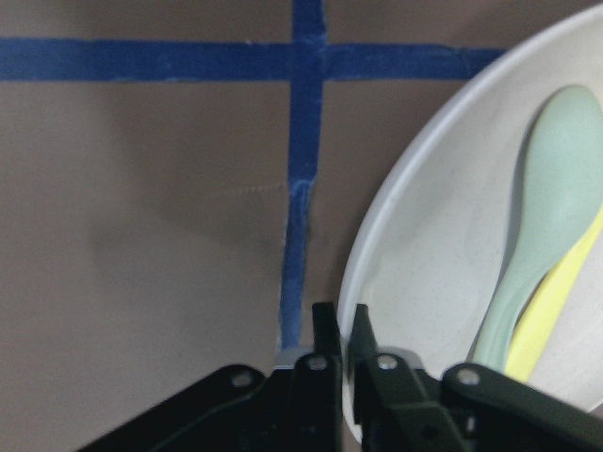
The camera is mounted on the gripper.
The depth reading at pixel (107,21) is 10.9 cm.
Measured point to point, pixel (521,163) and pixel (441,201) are 3.3 cm apart.
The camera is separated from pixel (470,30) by 14.0 cm.
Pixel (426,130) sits 14.8 cm from the camera.
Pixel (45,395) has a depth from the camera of 15.4 cm.
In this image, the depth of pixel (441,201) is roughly 15.9 cm.
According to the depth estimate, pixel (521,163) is 16.0 cm from the camera.
